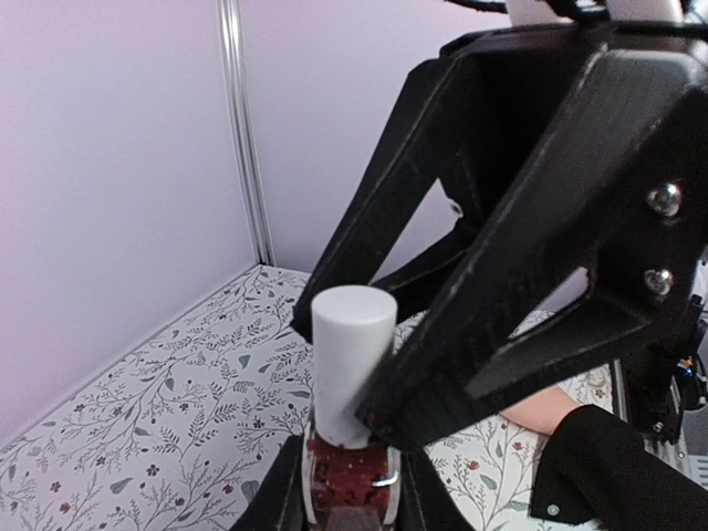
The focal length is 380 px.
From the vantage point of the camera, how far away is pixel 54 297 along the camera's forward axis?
1.473ft

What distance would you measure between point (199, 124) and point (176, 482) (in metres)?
0.62

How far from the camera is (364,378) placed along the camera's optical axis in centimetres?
6.6

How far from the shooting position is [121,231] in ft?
1.80

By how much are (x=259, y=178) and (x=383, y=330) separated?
790 mm

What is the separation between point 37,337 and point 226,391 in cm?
31.0

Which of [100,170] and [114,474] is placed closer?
[114,474]

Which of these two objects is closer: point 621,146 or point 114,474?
point 621,146

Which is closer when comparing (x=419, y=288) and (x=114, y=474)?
(x=419, y=288)

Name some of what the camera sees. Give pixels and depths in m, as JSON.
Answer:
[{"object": "small dark-red bottle", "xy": [352, 485], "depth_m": 0.067}, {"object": "white cap", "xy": [352, 354], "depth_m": 0.063}]

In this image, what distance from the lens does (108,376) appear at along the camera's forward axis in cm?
49.7

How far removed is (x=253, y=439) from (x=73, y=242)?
1.306 feet

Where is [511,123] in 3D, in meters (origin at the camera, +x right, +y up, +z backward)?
(0.042, 0.036, -0.088)

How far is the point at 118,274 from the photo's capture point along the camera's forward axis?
55.5 cm

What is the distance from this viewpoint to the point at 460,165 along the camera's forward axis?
9.2 cm

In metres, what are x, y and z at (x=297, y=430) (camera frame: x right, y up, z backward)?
(-0.062, -0.198, -0.405)

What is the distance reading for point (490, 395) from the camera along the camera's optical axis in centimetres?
6.7

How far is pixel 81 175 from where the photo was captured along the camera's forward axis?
0.47m
